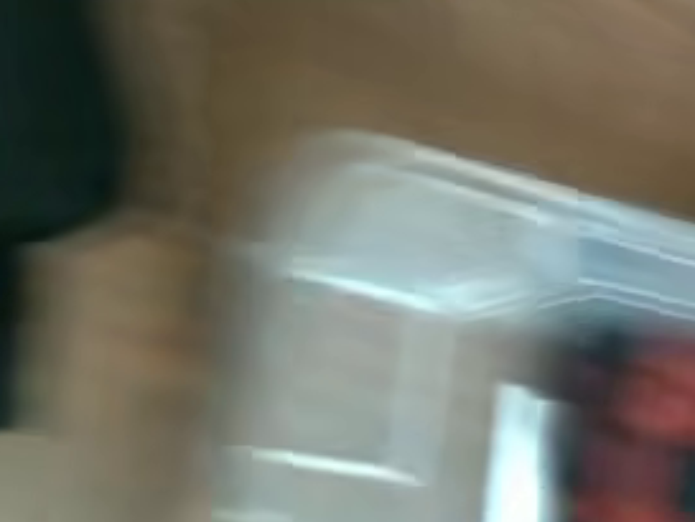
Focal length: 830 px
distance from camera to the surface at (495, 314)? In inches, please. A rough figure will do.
13 inches
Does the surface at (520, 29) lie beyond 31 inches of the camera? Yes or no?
No
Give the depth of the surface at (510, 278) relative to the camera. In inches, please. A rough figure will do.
14 inches
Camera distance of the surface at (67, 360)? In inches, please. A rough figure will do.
12 inches
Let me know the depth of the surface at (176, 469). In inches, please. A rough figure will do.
12 inches
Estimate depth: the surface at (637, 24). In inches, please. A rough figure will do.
15 inches
